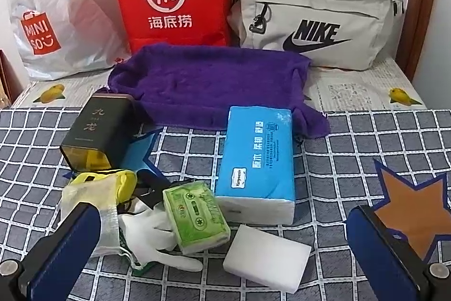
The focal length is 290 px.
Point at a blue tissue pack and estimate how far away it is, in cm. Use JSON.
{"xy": [256, 177], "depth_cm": 32.0}
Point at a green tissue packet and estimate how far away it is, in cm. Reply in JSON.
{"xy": [200, 227], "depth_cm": 28.2}
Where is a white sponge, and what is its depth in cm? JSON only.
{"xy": [266, 259], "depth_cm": 27.1}
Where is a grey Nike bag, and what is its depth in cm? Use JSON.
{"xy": [338, 20], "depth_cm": 53.7}
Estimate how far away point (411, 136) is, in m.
0.413
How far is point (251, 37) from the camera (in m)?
0.584
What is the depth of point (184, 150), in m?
0.436
